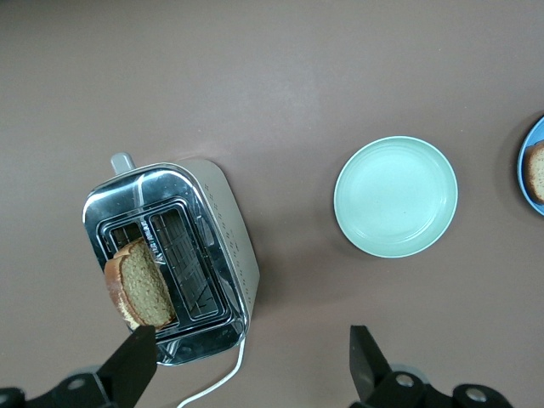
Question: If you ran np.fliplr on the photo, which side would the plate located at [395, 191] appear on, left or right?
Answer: Left

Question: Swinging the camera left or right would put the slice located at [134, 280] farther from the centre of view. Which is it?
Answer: Right

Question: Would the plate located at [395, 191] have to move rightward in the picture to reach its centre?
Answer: No

